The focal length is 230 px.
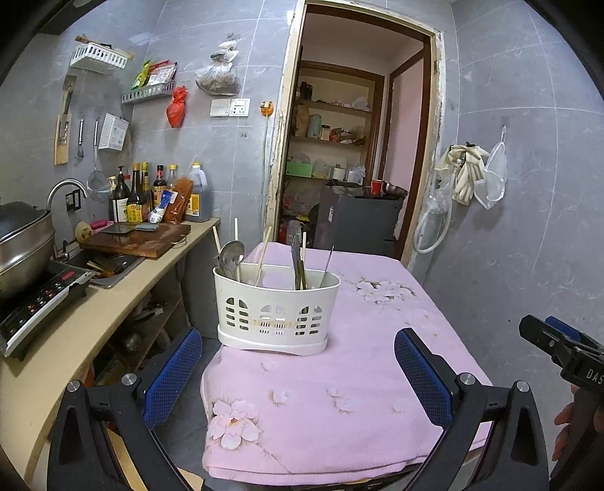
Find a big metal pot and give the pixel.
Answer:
(23, 246)

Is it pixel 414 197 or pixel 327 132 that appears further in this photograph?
pixel 327 132

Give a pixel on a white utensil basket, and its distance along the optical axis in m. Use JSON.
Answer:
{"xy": [276, 310], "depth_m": 0.320}

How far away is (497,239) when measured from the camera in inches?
24.22

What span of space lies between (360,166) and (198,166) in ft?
5.592

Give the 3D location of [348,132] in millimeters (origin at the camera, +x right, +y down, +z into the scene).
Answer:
(500, -1293, 1995)

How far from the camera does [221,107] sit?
2.577 ft

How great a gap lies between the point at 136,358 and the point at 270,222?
0.798m

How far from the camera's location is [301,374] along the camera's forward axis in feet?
1.041

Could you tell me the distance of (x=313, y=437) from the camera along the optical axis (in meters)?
0.213

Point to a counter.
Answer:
(94, 317)

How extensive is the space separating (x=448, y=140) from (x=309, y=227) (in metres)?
1.390

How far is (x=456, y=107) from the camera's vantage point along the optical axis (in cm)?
74.5

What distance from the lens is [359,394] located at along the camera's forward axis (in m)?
0.282

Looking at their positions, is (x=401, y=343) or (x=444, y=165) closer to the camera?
(x=401, y=343)

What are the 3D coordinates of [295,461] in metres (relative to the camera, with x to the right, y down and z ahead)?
(-0.003, 0.213, 0.183)

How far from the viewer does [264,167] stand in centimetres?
92.1

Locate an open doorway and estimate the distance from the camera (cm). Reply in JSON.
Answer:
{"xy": [359, 151], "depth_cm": 207.5}

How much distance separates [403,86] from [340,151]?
3.089ft

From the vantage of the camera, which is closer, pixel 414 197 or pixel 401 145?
pixel 414 197

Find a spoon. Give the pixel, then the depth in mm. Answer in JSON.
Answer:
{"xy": [231, 257], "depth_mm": 334}

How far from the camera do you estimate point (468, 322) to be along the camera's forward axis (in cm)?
73.4

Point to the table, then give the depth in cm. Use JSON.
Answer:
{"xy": [340, 453], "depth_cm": 19.3}
